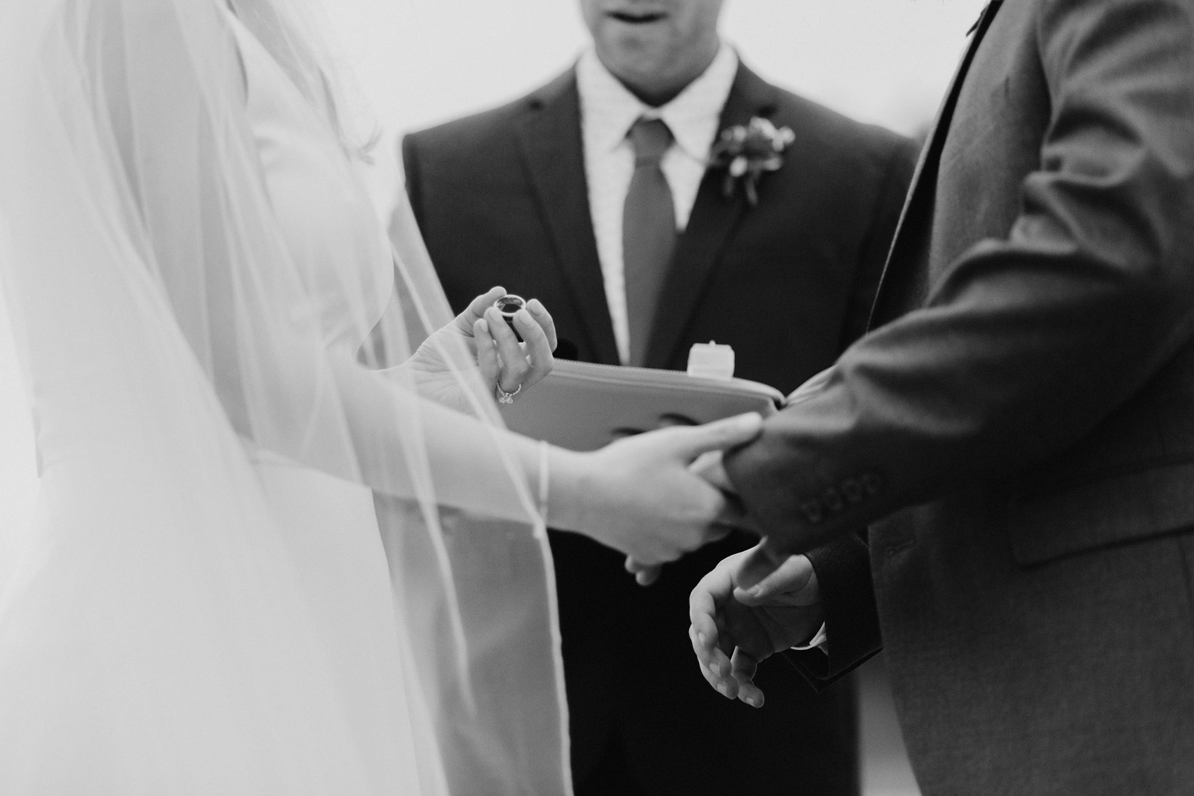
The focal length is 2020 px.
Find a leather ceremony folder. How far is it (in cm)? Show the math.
Location: (625, 403)
Opposite edges: (501, 410), (778, 393)
Apparent size = √((778 − 501)² + (410 − 393)²) = 278 px
Physical size ≈ 24.6 cm
Depth = focal length × physical size ÷ apparent size = 2020 × 24.6 ÷ 278 = 178.7 cm
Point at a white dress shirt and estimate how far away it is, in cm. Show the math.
Location: (619, 158)
Opposite edges: (622, 363), (722, 43)
Apparent size = √((722 − 622)² + (363 − 43)²) = 335 px
Physical size ≈ 34.5 cm
Depth = focal length × physical size ÷ apparent size = 2020 × 34.5 ÷ 335 = 208.0 cm
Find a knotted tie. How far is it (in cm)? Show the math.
Location: (646, 231)
Opposite edges: (639, 365), (653, 119)
Apparent size = √((653 − 639)² + (365 − 119)²) = 246 px
Physical size ≈ 24.8 cm
Depth = focal length × physical size ÷ apparent size = 2020 × 24.8 ÷ 246 = 203.6 cm
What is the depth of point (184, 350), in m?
1.493
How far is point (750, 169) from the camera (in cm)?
204.2
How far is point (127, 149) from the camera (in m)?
1.494
